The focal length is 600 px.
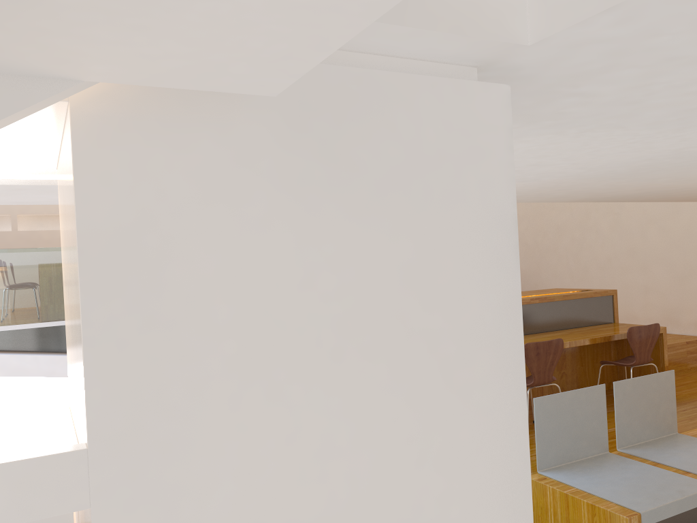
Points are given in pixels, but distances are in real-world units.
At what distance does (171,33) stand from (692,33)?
558 mm

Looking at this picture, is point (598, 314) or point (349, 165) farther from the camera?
point (598, 314)

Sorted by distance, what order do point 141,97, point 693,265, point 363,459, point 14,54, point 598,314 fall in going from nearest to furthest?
point 14,54 < point 141,97 < point 363,459 < point 598,314 < point 693,265

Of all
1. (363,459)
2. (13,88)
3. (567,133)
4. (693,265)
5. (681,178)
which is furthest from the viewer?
(693,265)

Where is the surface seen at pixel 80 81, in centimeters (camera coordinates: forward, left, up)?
(45, 20, 13)

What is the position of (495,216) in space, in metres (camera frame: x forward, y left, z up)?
(0.69, -0.17, 0.05)

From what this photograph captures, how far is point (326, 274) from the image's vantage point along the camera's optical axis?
23.1 inches

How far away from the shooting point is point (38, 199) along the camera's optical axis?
174cm

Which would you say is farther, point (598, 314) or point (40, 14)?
point (598, 314)

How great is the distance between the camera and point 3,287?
19.7 feet

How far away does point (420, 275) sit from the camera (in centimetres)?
64

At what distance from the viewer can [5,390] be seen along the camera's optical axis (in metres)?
9.43

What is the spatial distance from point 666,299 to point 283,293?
7.26m

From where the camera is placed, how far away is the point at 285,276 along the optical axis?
569mm

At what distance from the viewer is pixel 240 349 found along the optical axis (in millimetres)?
547

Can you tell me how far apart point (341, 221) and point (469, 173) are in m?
0.17

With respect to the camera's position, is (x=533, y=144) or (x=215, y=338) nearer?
(x=215, y=338)

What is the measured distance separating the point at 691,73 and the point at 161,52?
0.71m

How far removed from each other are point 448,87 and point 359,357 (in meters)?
0.31

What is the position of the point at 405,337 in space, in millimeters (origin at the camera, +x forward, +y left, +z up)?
(627, -59, -79)

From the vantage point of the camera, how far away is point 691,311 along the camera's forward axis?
6.57 meters

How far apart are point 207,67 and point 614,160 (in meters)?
1.39

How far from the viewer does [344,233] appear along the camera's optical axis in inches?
23.6
